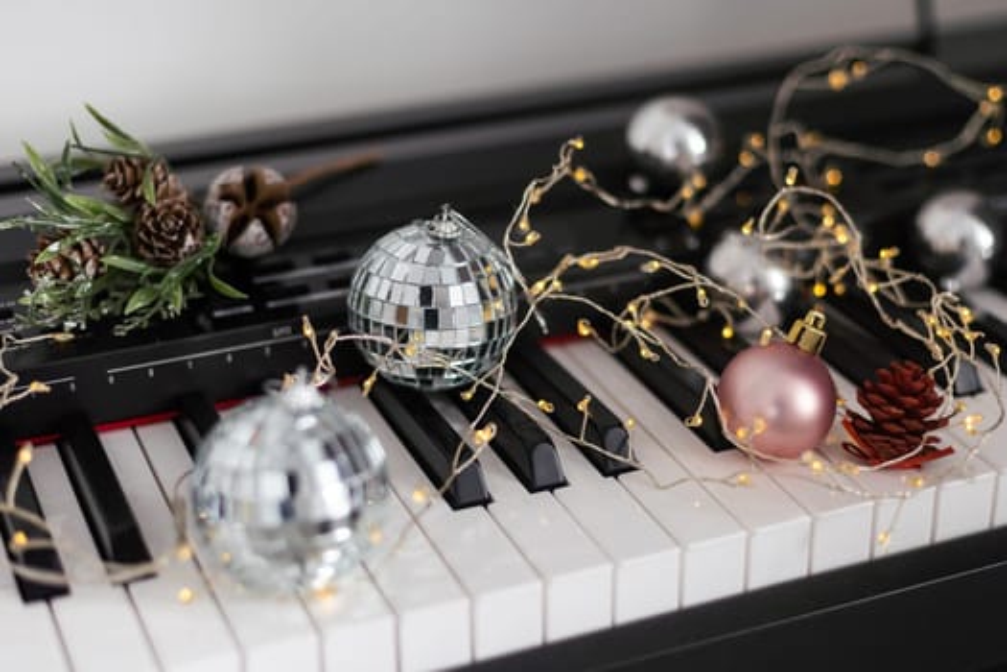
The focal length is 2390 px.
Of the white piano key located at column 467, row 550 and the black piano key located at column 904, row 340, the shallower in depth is the white piano key.
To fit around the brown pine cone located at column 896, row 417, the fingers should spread 3.6 cm.
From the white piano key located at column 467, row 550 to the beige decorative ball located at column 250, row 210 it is 17.7 cm.
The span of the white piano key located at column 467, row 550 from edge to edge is 1.9 cm.
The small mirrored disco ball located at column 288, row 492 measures 6.1 cm across.
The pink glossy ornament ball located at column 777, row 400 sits 79.3 cm from the camera.
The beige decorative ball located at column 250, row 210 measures 3.4 cm across.
